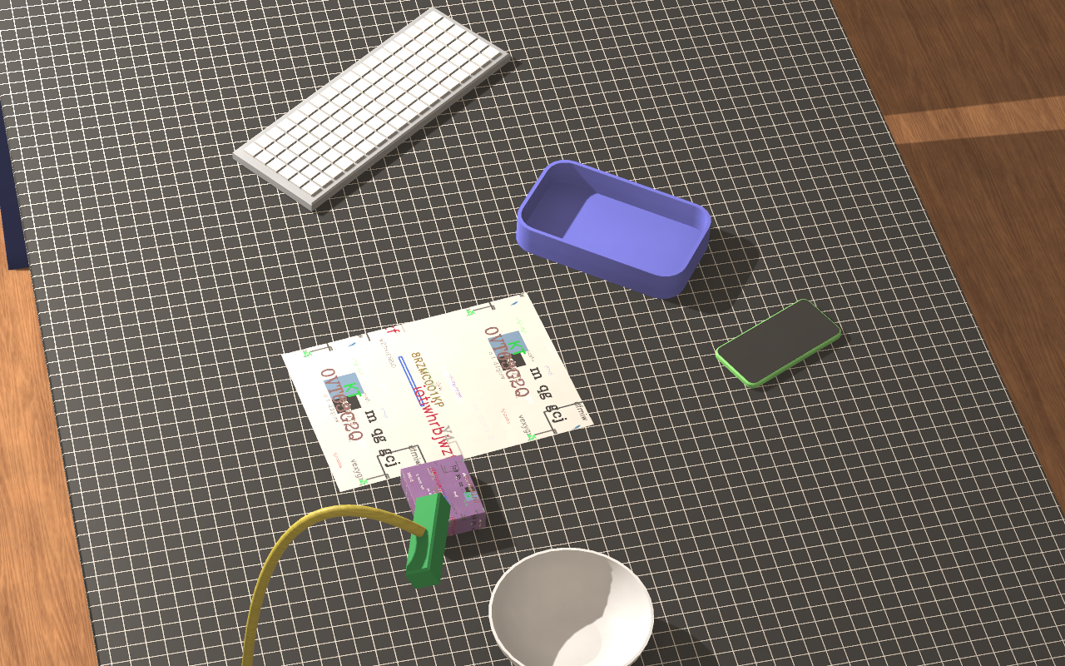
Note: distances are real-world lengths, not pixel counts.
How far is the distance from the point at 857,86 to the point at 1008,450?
0.597m

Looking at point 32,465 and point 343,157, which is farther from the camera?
point 32,465

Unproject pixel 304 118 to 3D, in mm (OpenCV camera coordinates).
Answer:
(-275, -259, 3574)

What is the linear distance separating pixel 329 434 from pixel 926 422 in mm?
667

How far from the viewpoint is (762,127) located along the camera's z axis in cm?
362.0

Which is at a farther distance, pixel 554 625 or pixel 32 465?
pixel 32 465

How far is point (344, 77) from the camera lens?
3.624 m

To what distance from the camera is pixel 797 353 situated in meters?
3.364

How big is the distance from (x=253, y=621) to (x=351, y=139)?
0.906 metres

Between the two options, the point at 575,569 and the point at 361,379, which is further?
the point at 361,379

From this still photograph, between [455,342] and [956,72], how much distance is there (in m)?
1.494

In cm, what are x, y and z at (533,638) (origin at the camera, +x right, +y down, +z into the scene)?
(0.1, 31.9, 308.6)

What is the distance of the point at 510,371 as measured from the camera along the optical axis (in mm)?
3338

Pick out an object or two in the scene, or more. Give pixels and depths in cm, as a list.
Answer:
- phone (778,343): 337.3 cm
- box (452,486): 318.9 cm

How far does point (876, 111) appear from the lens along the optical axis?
11.968 ft

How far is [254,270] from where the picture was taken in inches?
134.85

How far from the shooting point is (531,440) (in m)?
3.271

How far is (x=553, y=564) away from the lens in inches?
122.57
